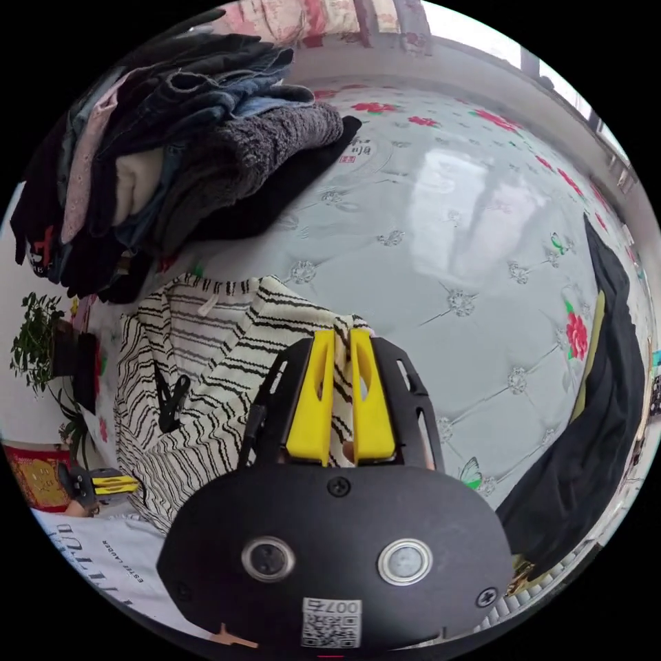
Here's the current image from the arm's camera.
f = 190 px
1. In the actual world, point (193, 294) is how far from point (228, 496)?
306 millimetres
2. Where along the depth axis is point (401, 274), counting from the camera?
204 millimetres
3. Give me the depth of point (193, 294).
252 millimetres
4. Can you measure point (401, 274) to point (299, 259)?
124 millimetres
